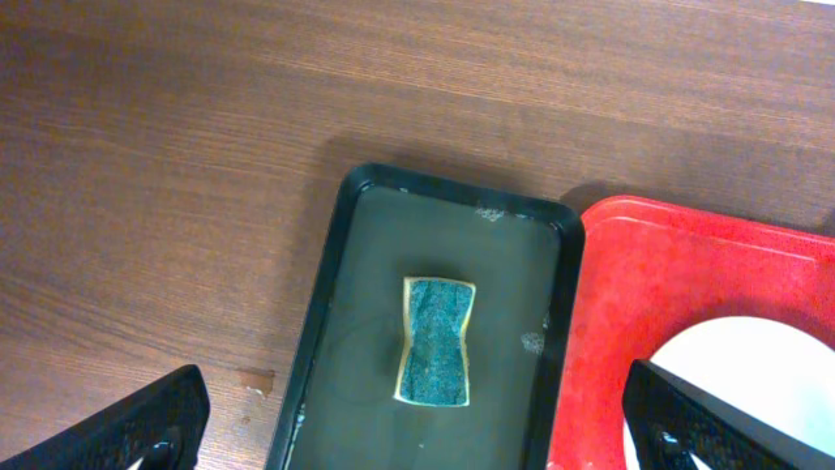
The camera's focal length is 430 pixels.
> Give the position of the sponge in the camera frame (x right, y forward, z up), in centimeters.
[1.1, 30.6, -10.3]
